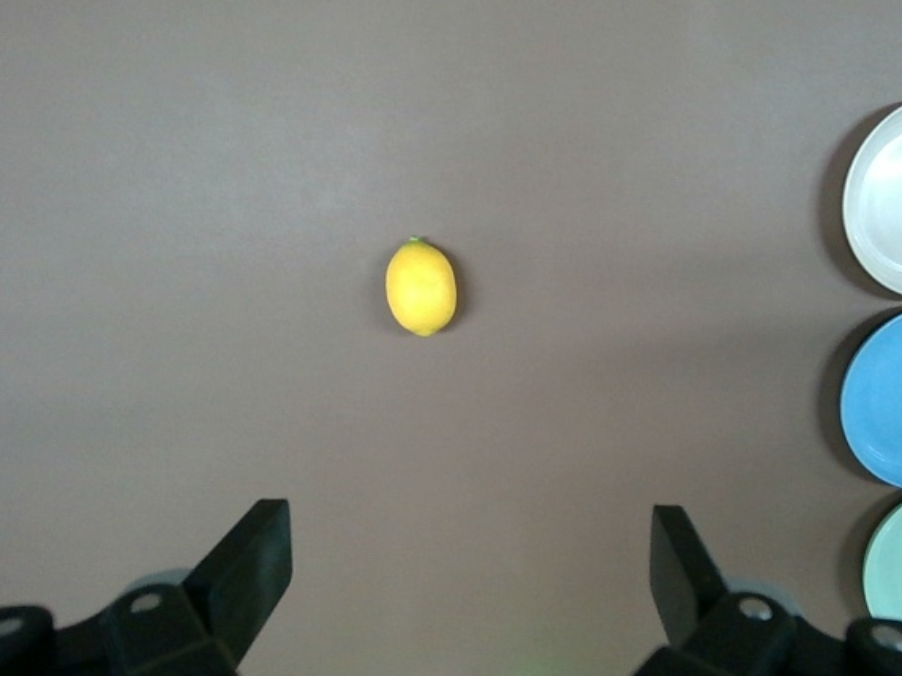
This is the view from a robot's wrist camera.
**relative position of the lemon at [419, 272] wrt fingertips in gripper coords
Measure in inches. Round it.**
3 left, 2 up and 15 forward

